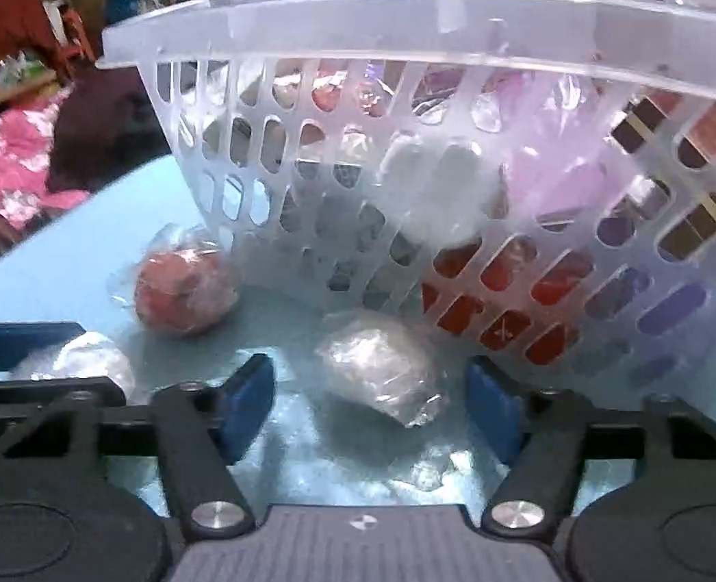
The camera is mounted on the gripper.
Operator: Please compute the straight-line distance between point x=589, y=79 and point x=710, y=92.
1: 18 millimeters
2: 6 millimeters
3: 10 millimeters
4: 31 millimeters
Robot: 4
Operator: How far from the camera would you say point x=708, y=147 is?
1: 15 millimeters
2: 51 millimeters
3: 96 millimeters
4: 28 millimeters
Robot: 3
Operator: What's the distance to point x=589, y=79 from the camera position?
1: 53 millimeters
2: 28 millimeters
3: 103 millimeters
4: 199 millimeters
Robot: 3
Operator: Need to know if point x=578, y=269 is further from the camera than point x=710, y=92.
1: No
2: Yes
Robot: 2
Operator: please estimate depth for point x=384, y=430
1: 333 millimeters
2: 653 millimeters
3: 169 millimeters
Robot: 3
